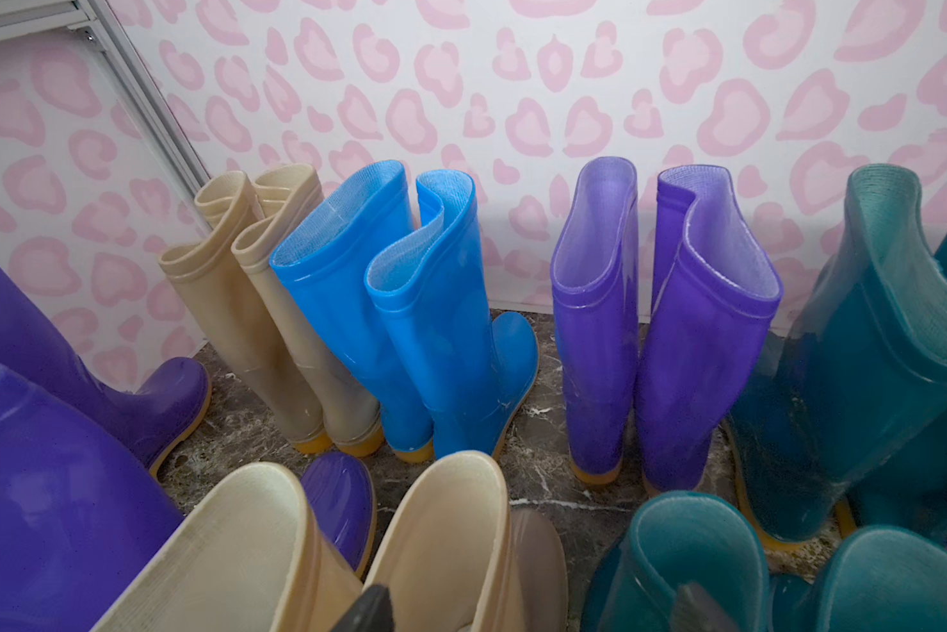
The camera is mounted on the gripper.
Are my finger tips less than 20 centimeters off from the beige boot near x=287, y=188? Answer: no
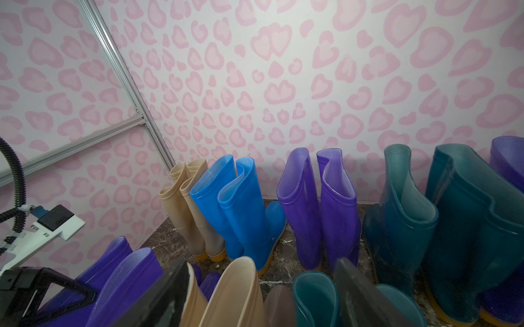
Are my finger tips less than 40 centimeters off from the glossy dark teal rubber boot near x=401, y=220? Answer: yes
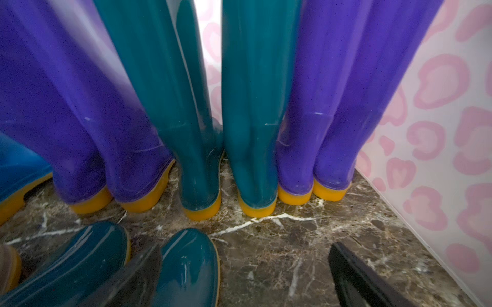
Are my finger tips less than 9.5 centimeters off from the purple rain boot near x=398, y=21? Answer: no
